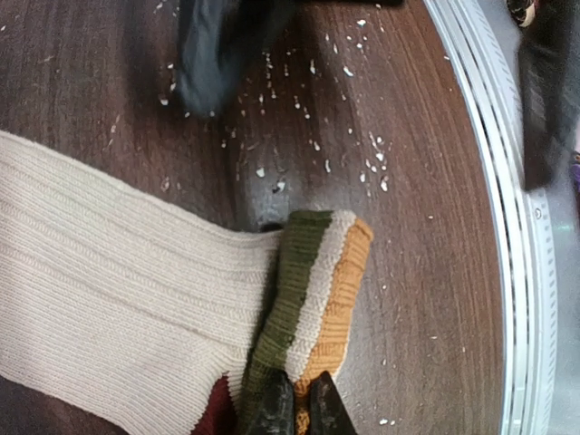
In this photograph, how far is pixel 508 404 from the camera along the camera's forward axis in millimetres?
183

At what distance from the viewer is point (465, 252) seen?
16.5cm

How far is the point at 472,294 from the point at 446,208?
0.057m

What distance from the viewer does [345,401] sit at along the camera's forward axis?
117 millimetres

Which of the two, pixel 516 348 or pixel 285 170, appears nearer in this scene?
pixel 285 170

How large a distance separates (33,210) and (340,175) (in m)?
0.118

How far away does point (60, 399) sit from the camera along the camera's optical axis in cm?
6.9

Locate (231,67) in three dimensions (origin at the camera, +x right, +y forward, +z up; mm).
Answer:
(-24, 99, 57)

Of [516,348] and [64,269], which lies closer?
[64,269]

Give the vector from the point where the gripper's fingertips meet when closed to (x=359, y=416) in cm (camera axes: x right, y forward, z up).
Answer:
(2.7, 2.6, -3.4)

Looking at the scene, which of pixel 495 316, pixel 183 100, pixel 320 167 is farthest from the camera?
pixel 495 316

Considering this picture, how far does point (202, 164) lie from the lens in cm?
10.4

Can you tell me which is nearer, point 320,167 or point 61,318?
point 61,318

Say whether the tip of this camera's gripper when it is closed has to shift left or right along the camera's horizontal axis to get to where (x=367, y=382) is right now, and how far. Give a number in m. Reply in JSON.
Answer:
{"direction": "right", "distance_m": 0.030}

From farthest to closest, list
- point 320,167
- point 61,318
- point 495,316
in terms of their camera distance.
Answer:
point 495,316 → point 320,167 → point 61,318

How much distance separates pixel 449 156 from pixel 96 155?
0.184m

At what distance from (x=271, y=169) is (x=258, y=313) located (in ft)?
0.176

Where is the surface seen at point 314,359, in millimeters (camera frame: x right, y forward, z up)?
(5, 82, -38)

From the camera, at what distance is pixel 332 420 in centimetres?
6.4

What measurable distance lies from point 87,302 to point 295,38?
0.464 ft

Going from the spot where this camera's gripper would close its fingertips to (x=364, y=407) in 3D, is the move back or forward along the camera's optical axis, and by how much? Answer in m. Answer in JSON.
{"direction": "forward", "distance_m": 0.028}

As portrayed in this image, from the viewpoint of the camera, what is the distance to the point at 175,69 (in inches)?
4.02

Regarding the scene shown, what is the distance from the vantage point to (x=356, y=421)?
11.8 cm

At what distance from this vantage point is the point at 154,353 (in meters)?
0.083

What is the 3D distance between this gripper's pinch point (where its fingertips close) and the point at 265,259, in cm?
4.4

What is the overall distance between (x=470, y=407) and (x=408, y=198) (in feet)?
0.486

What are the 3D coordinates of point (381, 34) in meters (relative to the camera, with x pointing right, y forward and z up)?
(0.052, 0.160, 0.119)
